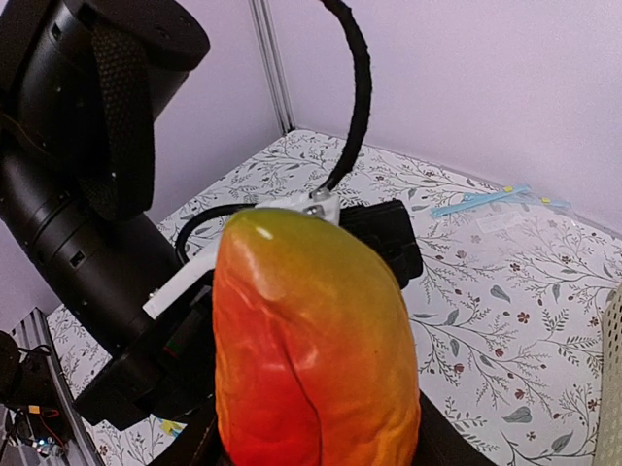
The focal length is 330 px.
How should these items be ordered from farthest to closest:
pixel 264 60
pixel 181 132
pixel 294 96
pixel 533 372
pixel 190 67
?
pixel 294 96 > pixel 264 60 > pixel 181 132 > pixel 533 372 > pixel 190 67

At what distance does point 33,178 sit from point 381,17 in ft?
1.891

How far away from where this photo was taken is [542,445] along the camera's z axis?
0.230 meters

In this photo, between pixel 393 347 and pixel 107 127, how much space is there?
97 millimetres

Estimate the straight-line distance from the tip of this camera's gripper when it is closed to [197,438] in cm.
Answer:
4.1

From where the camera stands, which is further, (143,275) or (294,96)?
(294,96)

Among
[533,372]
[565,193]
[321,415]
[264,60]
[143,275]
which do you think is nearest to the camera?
[321,415]

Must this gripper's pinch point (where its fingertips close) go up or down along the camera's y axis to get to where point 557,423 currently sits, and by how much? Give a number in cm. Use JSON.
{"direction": "down", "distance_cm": 15.0}

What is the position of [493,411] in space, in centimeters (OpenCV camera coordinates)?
(18.7, 18.7, 27.4)

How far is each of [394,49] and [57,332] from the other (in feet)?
2.544

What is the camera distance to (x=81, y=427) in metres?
0.314

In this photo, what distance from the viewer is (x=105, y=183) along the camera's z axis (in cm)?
10.0

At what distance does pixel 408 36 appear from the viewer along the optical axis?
484mm

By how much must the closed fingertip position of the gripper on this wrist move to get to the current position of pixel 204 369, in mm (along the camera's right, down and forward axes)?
(-39, -3, 13)

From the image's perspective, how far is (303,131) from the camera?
30.43 inches

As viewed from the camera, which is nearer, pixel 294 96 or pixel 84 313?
pixel 84 313

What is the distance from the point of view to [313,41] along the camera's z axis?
24.35 inches

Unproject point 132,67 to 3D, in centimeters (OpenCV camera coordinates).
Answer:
(-4.9, -4.5, 7.4)

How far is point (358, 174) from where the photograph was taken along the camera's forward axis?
607 mm

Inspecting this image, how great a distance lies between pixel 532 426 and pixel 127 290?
0.373 meters

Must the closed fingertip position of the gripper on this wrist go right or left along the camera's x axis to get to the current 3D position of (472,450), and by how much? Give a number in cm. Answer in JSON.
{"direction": "right", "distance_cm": 3.3}

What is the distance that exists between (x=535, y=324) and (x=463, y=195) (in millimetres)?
256

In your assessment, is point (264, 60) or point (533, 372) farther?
point (264, 60)

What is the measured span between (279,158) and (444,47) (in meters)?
0.403

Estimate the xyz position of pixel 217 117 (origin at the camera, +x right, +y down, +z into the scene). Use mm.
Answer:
(-210, -249, 682)

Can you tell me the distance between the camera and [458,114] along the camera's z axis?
519 millimetres

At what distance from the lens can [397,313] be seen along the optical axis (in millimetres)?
66
